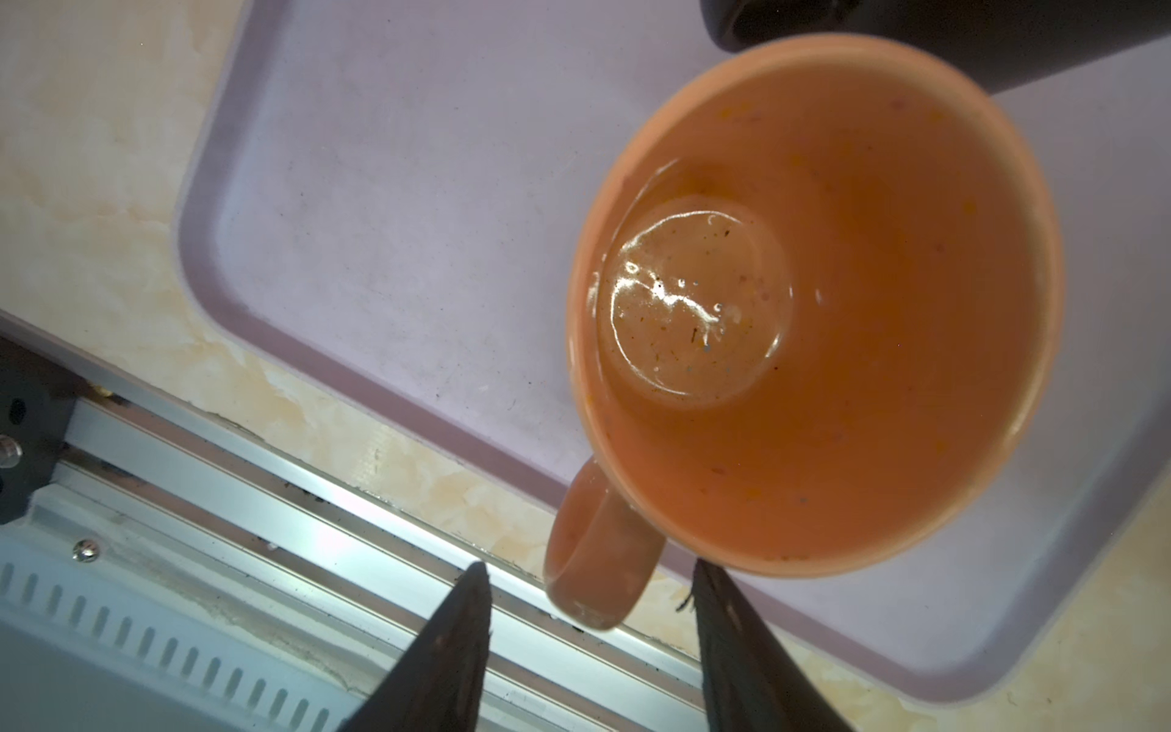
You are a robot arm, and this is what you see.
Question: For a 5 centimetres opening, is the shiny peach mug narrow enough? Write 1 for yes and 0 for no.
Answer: 0

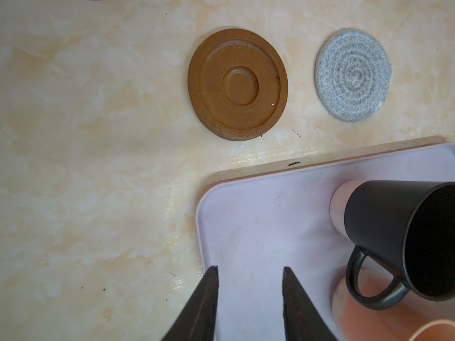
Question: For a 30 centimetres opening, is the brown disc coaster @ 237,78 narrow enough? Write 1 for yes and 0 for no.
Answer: 1

